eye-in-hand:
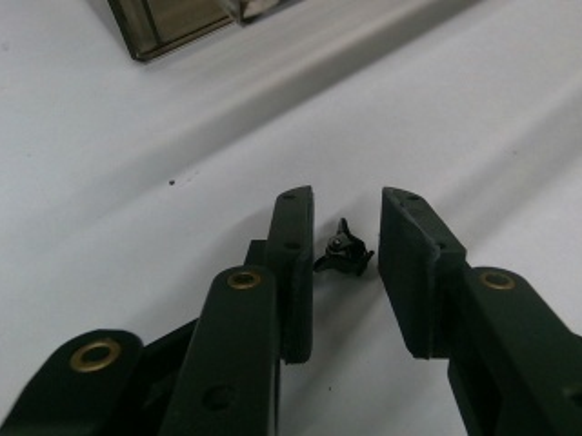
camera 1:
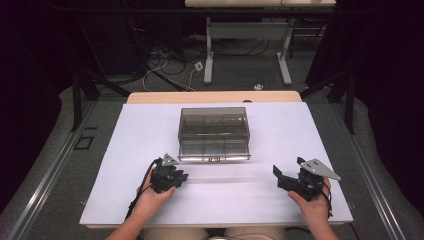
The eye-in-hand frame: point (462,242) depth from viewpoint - 11.6 centimeters
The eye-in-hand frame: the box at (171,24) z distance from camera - 12.8 centimeters
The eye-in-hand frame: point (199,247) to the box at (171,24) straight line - 7.3 centimeters
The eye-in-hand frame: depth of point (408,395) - 9.9 centimeters
